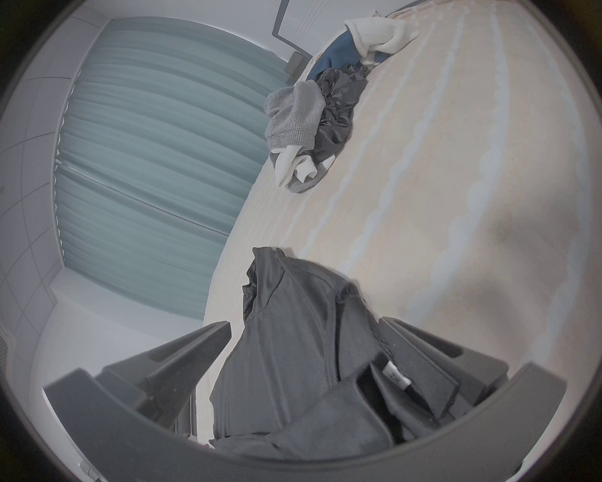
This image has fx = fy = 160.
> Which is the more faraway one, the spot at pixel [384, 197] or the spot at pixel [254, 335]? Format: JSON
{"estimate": "spot at pixel [254, 335]"}
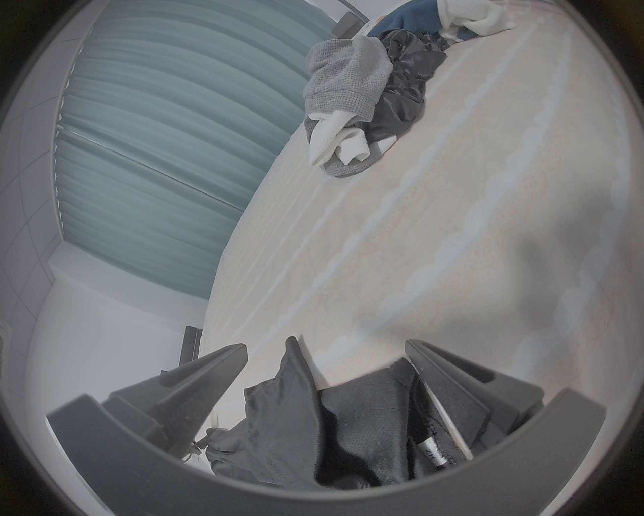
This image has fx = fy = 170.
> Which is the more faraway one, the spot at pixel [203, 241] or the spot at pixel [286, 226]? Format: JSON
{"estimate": "spot at pixel [203, 241]"}
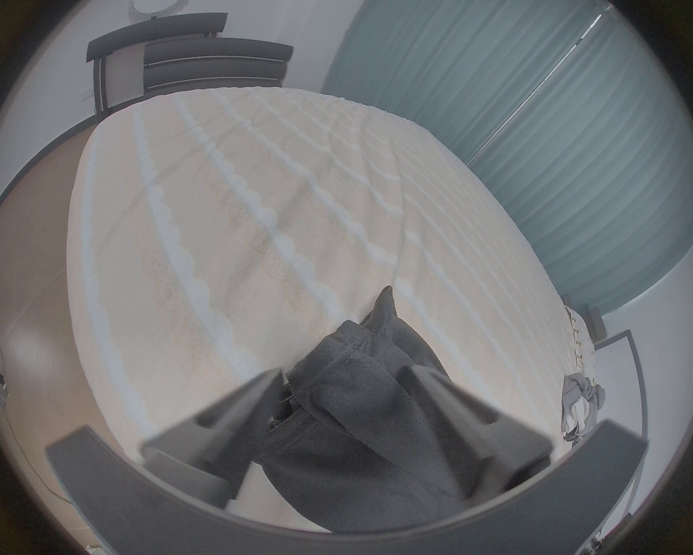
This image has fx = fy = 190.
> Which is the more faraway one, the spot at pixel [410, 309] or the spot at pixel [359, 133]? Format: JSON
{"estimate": "spot at pixel [359, 133]"}
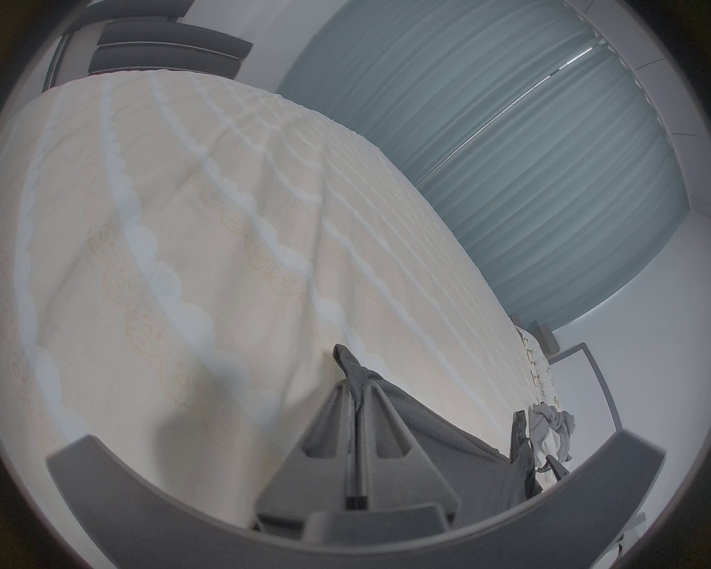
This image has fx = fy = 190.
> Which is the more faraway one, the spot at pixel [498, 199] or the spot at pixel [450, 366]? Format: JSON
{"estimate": "spot at pixel [498, 199]"}
